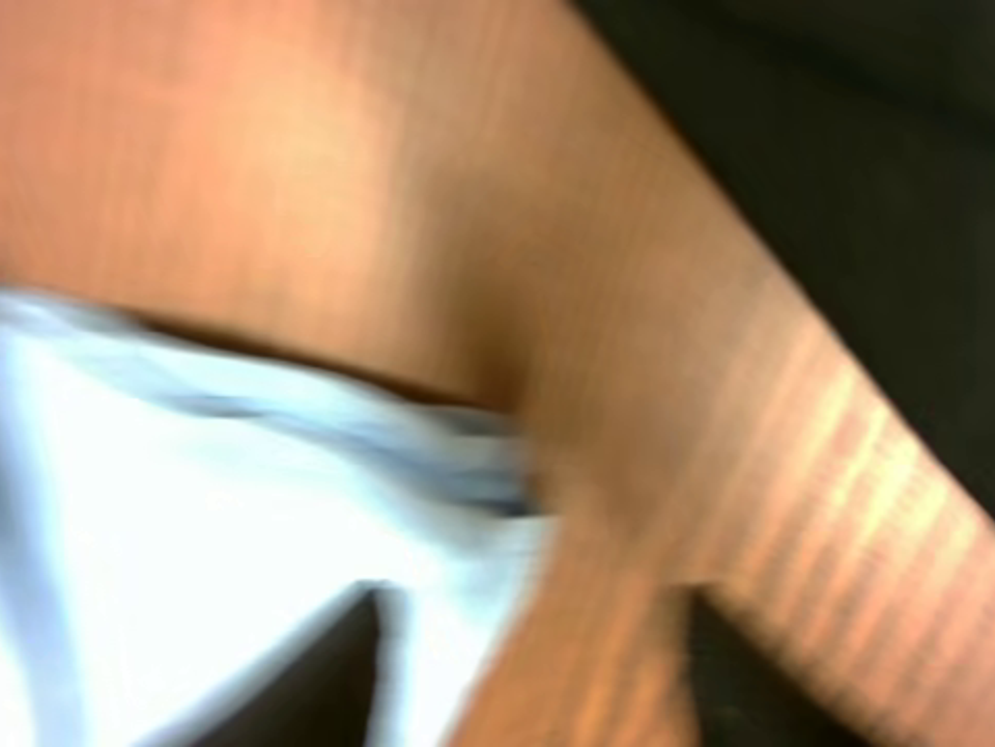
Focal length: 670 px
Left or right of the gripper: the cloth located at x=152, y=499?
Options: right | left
left
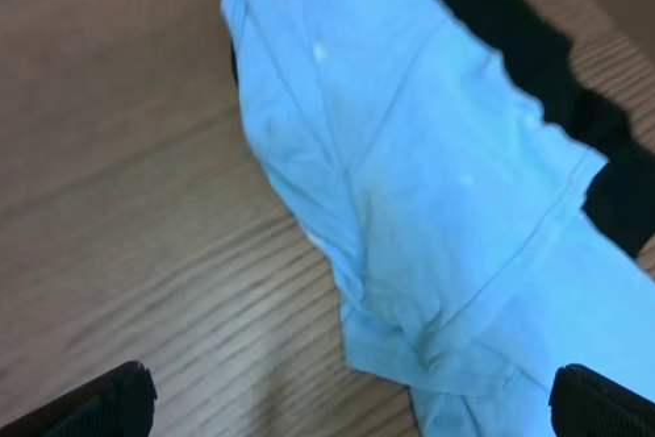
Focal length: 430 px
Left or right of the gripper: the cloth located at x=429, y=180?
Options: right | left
right
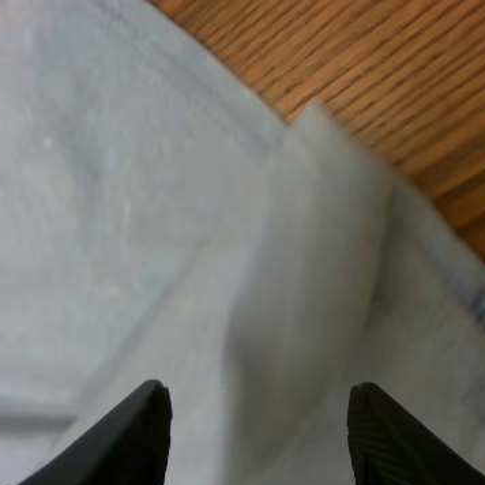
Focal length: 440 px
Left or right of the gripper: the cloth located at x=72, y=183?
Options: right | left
left
